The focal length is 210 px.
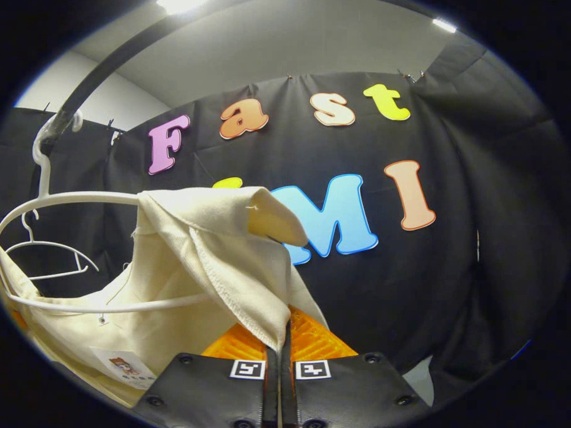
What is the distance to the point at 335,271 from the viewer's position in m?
0.693

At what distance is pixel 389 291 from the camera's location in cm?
67.6

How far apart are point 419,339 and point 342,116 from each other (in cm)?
134.1

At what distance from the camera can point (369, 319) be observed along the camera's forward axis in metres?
0.668

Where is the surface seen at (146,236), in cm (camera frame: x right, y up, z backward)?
(-9.8, -1.7, -11.6)

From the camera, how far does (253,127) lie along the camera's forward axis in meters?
0.818

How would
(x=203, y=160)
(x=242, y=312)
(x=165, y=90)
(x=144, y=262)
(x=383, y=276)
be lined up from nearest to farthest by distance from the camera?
(x=242, y=312) < (x=144, y=262) < (x=383, y=276) < (x=203, y=160) < (x=165, y=90)

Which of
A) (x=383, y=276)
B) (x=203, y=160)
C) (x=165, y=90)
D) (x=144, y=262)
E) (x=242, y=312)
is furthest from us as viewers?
(x=165, y=90)

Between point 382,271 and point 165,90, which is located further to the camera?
point 165,90

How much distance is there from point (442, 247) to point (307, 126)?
2.796 feet

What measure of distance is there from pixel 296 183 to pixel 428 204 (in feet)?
1.910

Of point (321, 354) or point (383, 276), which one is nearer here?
point (321, 354)

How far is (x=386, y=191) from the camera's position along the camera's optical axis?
72.2 cm

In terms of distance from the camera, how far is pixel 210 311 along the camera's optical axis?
0.125 meters

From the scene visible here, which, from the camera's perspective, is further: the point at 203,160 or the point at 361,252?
the point at 203,160

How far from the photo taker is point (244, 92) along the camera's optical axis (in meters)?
0.871

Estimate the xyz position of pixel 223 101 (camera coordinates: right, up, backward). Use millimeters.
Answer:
(-325, 689, -870)

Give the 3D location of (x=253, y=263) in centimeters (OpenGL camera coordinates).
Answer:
(-2.1, -3.6, -12.4)

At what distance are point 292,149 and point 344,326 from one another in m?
0.854

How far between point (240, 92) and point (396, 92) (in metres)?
0.864

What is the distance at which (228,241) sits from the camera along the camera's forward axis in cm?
11.5

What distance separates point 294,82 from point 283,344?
1183mm

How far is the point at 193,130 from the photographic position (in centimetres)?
84.8
